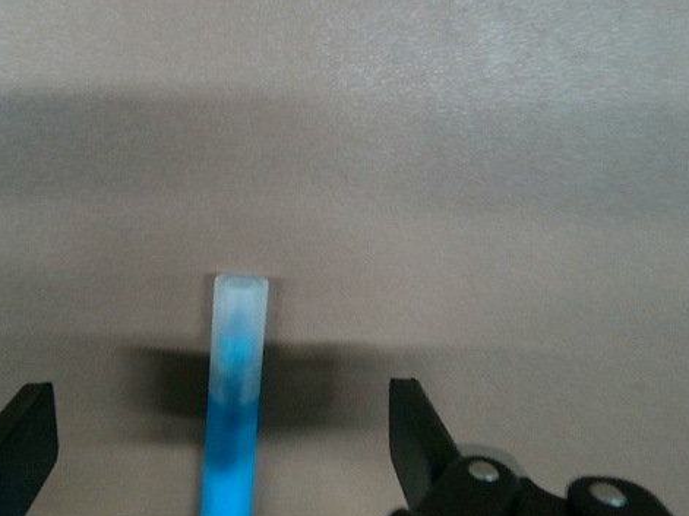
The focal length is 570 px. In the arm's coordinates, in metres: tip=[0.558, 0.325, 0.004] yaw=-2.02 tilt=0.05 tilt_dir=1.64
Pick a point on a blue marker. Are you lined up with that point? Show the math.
Blue marker: pixel (239, 306)
Going straight down, the gripper lands at: (223, 390)
Error right in the image ≈ 0.004 m
Error up in the image ≈ 0.025 m
Image right, in the arm's axes = (cos(yaw), sin(yaw)) = (cos(-2.02), sin(-2.02)) = (-0.434, -0.901)
Image up, in the arm's axes = (-sin(yaw), cos(yaw)) = (0.901, -0.434)
Move = error right * image right + error up * image up = 0.004 * (-0.434, -0.901) + 0.025 * (0.901, -0.434) = (0.021, -0.014) m
Target = tip + move = (0.558, 0.325) + (0.021, -0.014) = (0.579, 0.311) m
Length of the move = sqrt(0.021^2 + (-0.014)^2) = 0.025 m
Lined up (within 0.02 m)? 0.025 >= 0.02, so no
